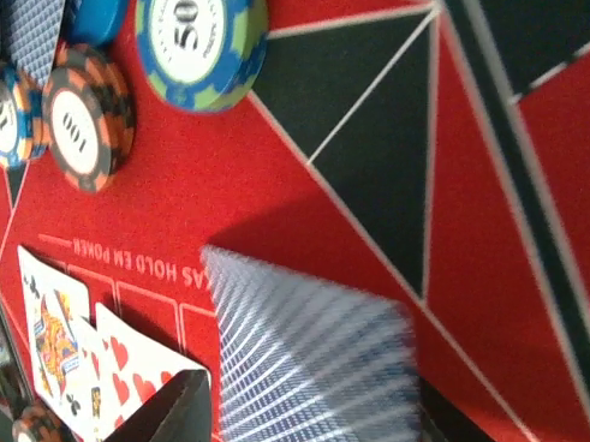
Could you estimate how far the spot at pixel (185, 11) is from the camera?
0.111 meters
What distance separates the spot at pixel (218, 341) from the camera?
0.144 meters
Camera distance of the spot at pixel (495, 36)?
0.081 meters
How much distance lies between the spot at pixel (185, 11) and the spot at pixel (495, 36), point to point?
0.070 meters
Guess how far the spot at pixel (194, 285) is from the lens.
0.145 meters
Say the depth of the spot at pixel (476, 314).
0.092 meters
